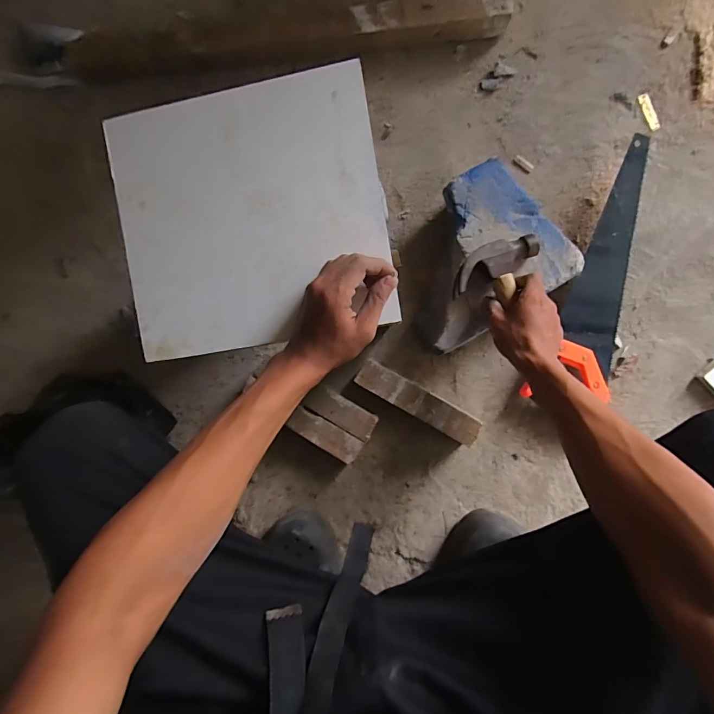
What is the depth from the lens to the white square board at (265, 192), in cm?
43.2
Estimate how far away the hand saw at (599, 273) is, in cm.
59.4
